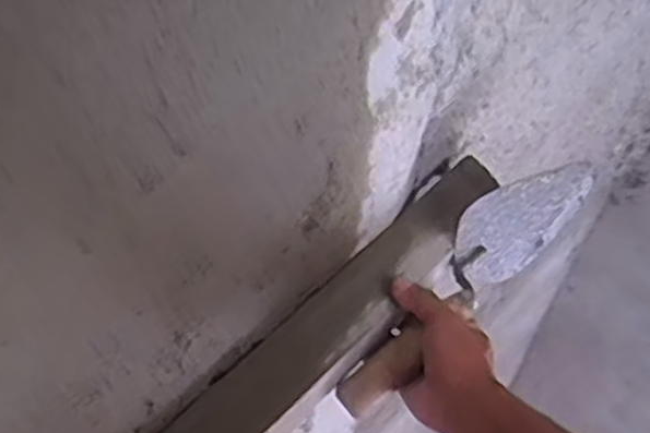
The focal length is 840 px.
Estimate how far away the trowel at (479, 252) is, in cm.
69.0
